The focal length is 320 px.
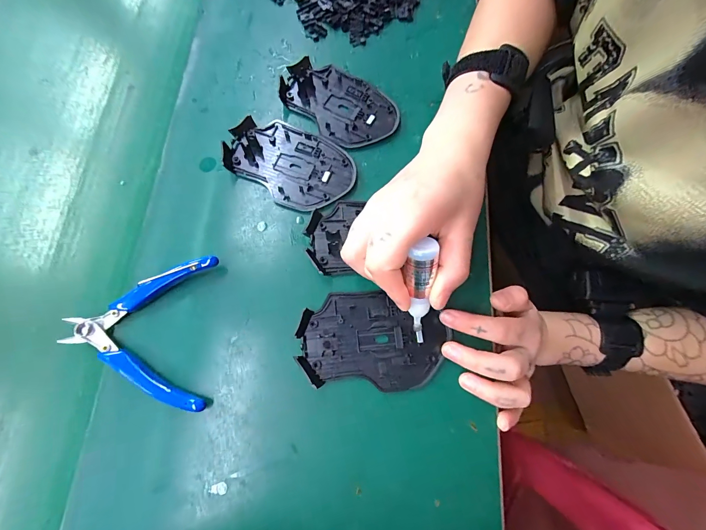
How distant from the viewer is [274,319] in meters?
0.256

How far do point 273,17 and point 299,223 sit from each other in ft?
0.795

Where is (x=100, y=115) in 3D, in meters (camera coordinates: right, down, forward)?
(-0.250, -0.147, 0.317)

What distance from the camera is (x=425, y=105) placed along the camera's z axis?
1.038 feet

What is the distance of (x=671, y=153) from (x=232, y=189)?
320 millimetres

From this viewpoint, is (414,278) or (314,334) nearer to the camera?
(414,278)

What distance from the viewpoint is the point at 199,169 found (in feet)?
0.952

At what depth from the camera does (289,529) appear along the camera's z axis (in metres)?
0.219

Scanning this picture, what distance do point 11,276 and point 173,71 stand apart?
0.243 meters

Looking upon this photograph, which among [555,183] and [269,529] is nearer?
[269,529]

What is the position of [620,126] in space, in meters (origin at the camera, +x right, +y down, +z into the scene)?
(0.186, -0.096, 0.223)

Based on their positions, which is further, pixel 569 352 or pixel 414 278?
pixel 569 352

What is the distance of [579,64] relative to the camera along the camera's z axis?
0.267 meters

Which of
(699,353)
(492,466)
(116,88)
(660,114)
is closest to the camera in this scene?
(660,114)

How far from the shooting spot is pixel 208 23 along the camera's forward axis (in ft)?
1.116

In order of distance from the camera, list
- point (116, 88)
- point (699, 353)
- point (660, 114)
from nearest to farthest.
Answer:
point (660, 114)
point (699, 353)
point (116, 88)

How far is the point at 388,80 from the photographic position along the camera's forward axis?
0.323 meters

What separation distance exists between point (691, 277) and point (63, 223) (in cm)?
49.3

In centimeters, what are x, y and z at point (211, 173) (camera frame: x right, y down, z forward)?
(-12.8, -8.3, 29.1)

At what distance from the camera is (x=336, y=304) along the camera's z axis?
258mm

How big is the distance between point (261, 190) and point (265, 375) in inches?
6.15

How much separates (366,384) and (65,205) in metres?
0.308

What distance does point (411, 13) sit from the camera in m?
0.350
